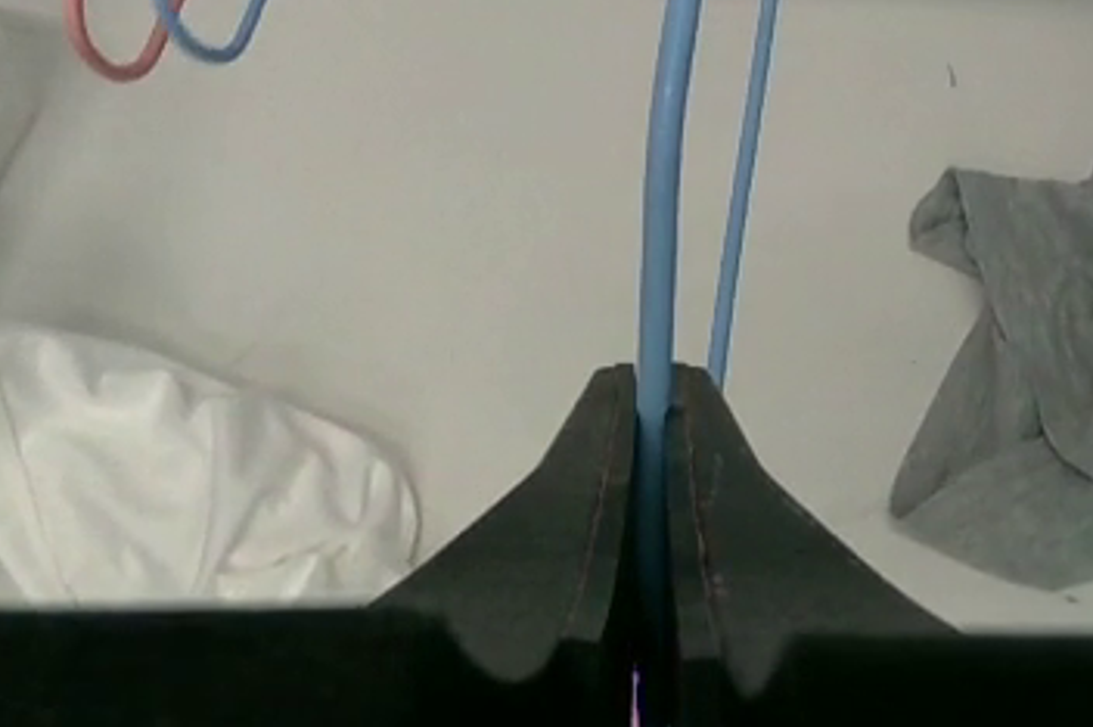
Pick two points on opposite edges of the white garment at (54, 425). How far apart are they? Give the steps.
Real span ≈ 11.0 cm
Endpoints: (11, 572), (81, 337)
Span in pixels = √((81 − 11)² + (572 − 337)²) = 245 px
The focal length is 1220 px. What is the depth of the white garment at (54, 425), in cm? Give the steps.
Depth = focal length × real span ÷ span in pixels = 1220 × 11.0 ÷ 245 = 54.8 cm
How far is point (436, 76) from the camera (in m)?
0.636
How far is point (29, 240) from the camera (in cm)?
64.2
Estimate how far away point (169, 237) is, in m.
0.623
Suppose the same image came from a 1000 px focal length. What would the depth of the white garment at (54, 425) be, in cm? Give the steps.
Depth = focal length × real span ÷ span in pixels = 1000 × 11.0 ÷ 245 = 44.9 cm
